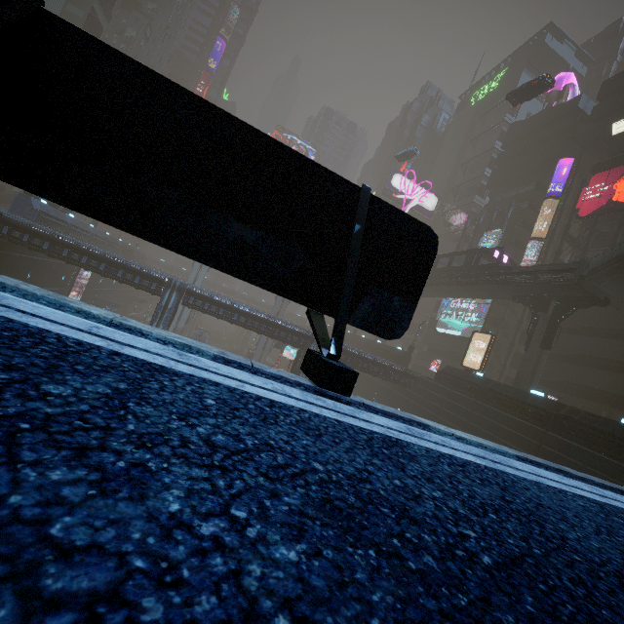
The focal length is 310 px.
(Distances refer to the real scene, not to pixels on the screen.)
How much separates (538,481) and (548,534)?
160 cm

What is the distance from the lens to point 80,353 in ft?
5.33

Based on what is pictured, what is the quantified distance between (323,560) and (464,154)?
86.7 m

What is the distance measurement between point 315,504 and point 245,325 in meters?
28.3

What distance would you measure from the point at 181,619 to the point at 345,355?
105 ft

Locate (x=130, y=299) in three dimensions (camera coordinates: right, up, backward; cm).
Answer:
(-3726, 250, -6394)

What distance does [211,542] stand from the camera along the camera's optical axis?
76 centimetres

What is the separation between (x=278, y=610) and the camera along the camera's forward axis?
0.65 meters

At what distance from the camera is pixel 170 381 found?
1.73 meters

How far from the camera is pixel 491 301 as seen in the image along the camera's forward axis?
42.3m

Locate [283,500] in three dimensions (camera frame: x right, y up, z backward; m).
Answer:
(-0.10, -0.63, -1.04)

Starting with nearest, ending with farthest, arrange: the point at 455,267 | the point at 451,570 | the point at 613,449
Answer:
the point at 451,570 < the point at 613,449 < the point at 455,267

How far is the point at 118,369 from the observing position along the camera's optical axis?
5.31 feet

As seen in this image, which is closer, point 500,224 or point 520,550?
point 520,550

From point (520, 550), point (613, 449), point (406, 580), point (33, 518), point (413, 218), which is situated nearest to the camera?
point (33, 518)

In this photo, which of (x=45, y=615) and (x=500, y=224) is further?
(x=500, y=224)

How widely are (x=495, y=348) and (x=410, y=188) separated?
4373 centimetres

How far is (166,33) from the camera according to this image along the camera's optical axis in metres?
67.3

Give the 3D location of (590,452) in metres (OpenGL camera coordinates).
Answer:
(16.30, -8.25, -18.27)

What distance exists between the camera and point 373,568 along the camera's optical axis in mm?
888

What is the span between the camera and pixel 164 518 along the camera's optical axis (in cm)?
77

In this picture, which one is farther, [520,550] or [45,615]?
[520,550]

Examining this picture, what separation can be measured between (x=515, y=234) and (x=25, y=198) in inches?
2241
